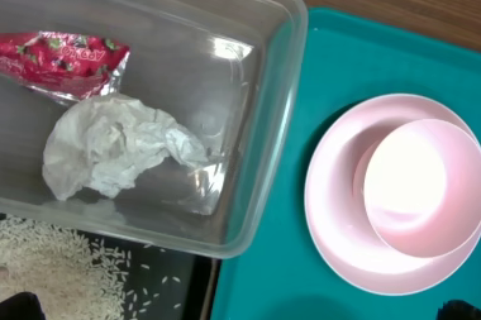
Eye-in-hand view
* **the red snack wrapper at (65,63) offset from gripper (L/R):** left 5.6 inches
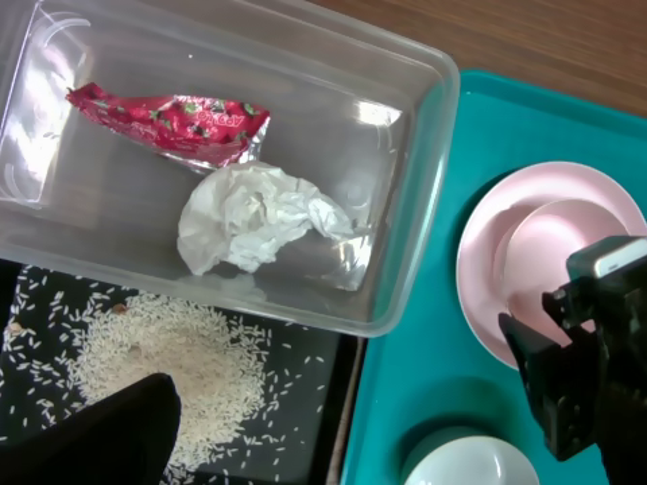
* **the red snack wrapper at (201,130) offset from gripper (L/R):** left 5.6 inches
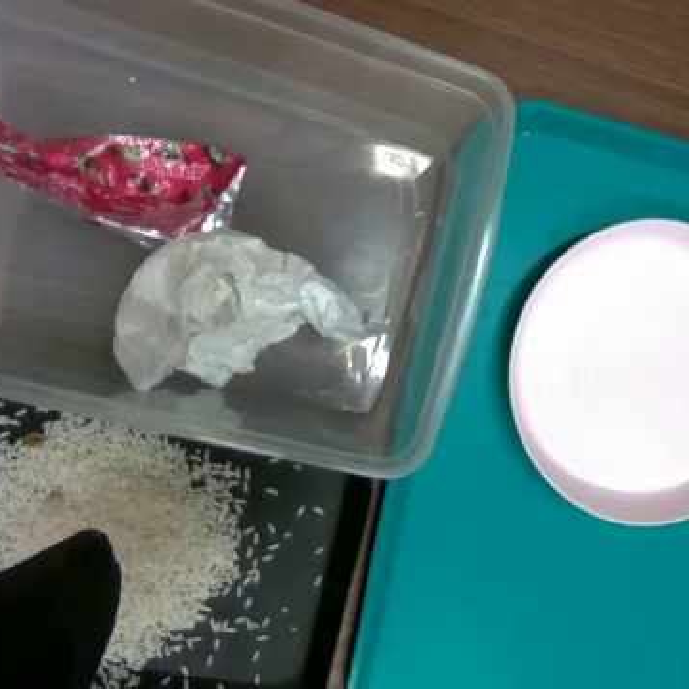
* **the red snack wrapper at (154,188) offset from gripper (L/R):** left 5.5 inches
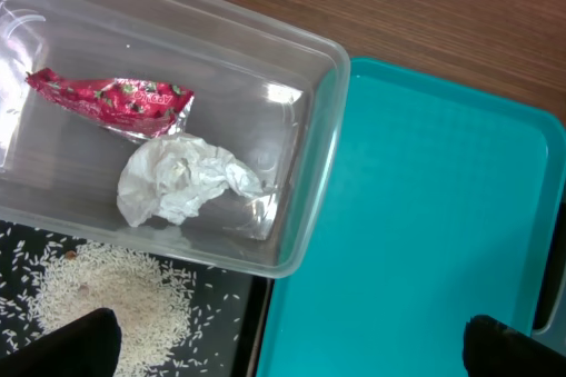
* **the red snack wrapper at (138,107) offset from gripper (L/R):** left 5.6 inches
